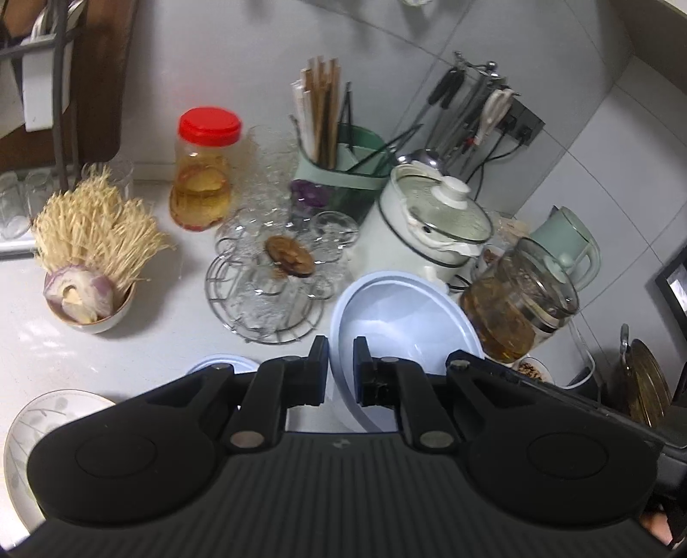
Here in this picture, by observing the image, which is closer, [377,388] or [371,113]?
[377,388]

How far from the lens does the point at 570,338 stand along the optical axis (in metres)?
0.758

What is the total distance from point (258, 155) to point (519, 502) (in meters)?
0.466

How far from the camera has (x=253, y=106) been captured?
440 mm

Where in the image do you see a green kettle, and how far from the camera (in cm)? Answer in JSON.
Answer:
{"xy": [567, 244], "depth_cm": 63.9}

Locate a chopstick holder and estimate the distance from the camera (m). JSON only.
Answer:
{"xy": [344, 171], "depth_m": 0.477}

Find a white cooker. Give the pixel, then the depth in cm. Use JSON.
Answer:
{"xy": [429, 231], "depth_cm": 41.2}

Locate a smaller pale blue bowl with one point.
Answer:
[244, 365]

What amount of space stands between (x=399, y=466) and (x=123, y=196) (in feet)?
1.325

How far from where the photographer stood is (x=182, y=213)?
441 mm

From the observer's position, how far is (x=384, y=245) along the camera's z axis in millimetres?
459

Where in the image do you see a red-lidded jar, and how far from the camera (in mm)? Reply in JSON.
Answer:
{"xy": [205, 171], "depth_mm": 408}

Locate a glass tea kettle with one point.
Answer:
(520,300)

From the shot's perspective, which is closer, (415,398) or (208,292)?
(415,398)

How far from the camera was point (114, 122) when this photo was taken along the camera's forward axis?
12.44 inches

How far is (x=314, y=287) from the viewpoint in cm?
39.6

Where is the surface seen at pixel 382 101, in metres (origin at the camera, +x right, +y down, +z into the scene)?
(0.071, -0.298, 0.515)

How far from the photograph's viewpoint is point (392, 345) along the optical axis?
22.6 centimetres

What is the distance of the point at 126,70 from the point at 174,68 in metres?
0.075

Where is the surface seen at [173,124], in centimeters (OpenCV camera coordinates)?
(-26.1, -22.5, 41.3)

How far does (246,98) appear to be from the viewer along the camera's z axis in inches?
16.83

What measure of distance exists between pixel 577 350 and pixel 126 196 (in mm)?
1087

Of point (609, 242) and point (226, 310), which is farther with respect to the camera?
point (609, 242)
